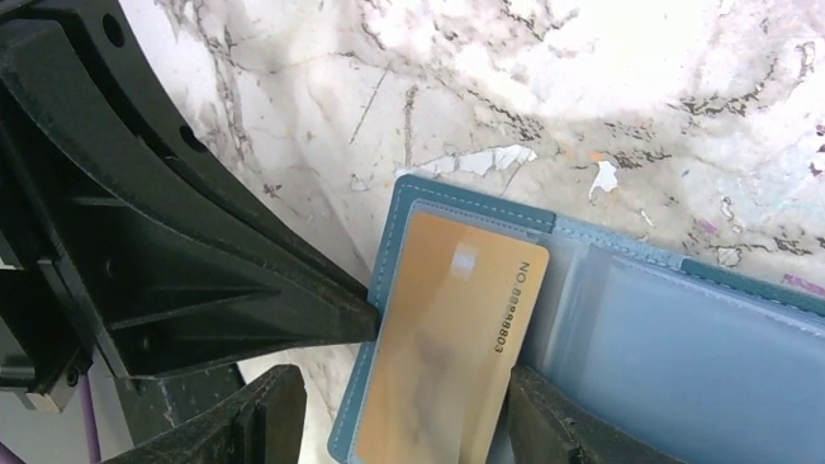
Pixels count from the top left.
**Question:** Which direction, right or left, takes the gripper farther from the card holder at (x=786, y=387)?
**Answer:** left

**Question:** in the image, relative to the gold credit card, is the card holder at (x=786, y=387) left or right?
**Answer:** right

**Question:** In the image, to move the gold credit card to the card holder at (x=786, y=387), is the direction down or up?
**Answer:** down

